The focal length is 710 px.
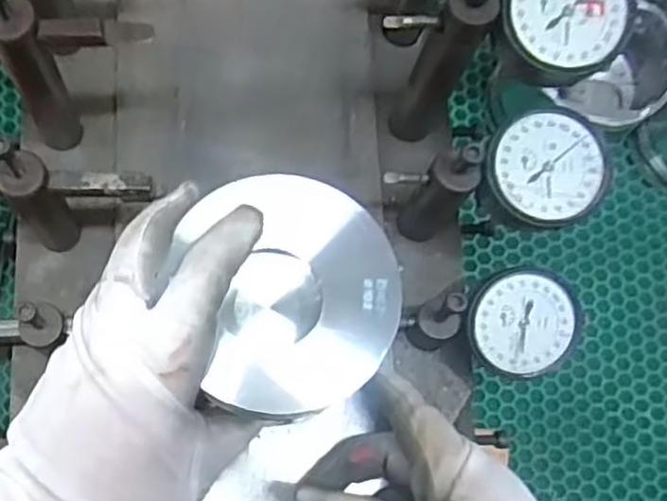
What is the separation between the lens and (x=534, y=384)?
53.6 cm

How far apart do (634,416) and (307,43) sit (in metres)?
0.354

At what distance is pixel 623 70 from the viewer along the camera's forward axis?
584 millimetres

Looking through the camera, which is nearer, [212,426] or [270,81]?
[212,426]

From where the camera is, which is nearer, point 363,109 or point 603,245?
point 363,109

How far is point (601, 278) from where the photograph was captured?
22.53 inches

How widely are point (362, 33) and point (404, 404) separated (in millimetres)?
225

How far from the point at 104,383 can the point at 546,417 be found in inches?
14.56

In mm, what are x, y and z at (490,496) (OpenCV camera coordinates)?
(62, 101, 295)

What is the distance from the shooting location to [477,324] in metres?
0.369

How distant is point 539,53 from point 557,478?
0.317 metres

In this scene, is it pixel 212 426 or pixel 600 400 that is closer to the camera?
pixel 212 426

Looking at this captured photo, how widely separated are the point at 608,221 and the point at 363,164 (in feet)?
0.850

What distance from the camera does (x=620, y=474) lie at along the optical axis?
0.532 metres

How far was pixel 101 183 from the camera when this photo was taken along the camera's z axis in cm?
31.6

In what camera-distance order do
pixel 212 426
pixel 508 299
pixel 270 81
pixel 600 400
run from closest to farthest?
pixel 212 426
pixel 508 299
pixel 270 81
pixel 600 400

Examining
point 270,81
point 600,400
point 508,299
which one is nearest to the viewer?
point 508,299

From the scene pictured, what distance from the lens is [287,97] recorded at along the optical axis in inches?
16.64

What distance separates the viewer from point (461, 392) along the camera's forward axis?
1.278 ft

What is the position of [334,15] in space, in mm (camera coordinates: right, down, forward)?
(-3, -137, 442)

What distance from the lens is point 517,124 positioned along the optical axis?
13.80 inches

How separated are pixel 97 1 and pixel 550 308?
312 millimetres

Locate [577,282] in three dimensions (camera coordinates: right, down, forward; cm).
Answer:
(17.6, 2.7, 56.8)
